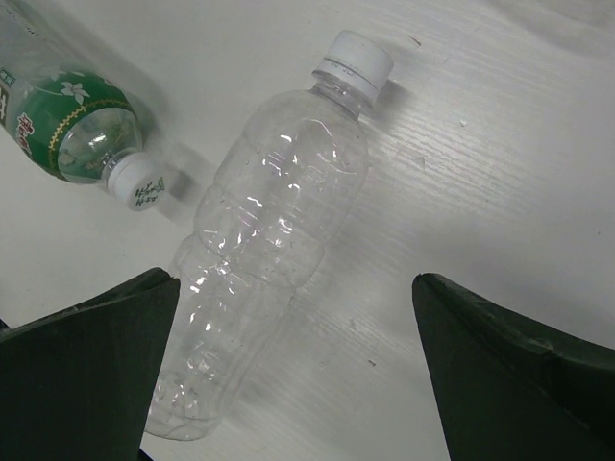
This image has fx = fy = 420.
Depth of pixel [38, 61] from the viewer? approximately 224 millimeters
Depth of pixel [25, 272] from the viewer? approximately 308 millimeters
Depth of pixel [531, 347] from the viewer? approximately 80 millimeters
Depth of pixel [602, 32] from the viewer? approximately 187 millimeters
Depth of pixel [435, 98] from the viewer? approximately 210 millimeters
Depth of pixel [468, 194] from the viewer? approximately 206 millimeters
